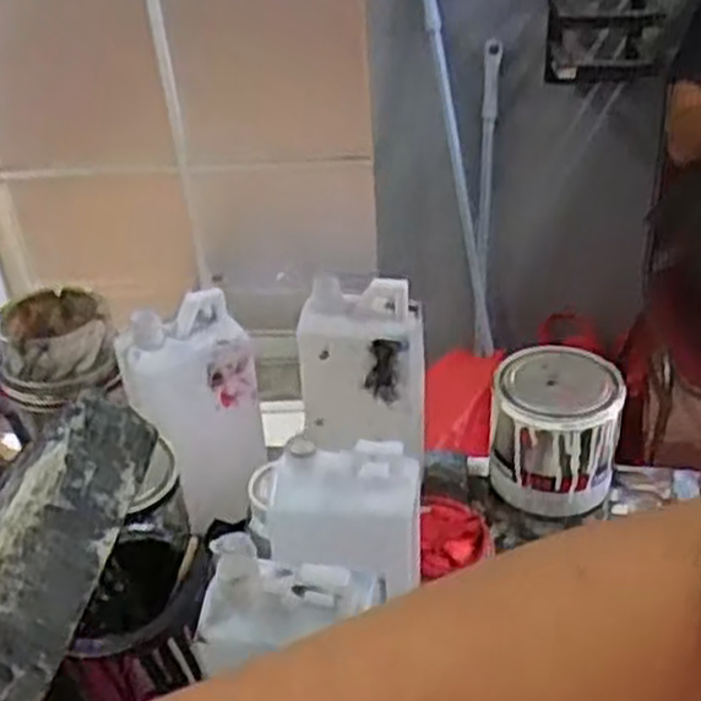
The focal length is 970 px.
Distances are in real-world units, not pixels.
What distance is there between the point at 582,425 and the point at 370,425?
0.178m

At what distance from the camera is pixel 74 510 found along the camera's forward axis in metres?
0.357

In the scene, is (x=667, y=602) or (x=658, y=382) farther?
(x=658, y=382)

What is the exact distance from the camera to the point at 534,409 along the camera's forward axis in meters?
0.782

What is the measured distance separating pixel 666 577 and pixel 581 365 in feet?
1.765

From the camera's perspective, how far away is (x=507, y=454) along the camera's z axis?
82.1cm

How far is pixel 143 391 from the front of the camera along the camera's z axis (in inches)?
30.38

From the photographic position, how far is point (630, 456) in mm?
2001

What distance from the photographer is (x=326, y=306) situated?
2.657 feet

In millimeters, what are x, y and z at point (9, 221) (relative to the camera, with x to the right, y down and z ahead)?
(-868, -327, 2550)

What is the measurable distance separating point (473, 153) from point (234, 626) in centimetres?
183.4

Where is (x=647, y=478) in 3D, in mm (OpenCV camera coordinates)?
(286, 123, 914)

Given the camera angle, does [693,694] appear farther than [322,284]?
No

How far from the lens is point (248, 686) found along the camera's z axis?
0.870 ft

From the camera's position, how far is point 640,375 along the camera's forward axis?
2.103 metres

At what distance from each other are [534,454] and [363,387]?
0.500 feet

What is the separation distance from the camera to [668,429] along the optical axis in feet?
6.426

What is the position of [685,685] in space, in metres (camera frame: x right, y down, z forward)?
(0.106, 0.106, 0.296)

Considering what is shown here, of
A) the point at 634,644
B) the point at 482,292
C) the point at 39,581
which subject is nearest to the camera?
the point at 634,644

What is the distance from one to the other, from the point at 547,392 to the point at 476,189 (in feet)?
5.259

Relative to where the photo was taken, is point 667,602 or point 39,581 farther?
point 39,581

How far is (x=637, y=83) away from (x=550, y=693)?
1981mm

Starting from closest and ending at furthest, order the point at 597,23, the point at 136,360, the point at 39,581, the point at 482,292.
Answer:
the point at 39,581
the point at 136,360
the point at 597,23
the point at 482,292
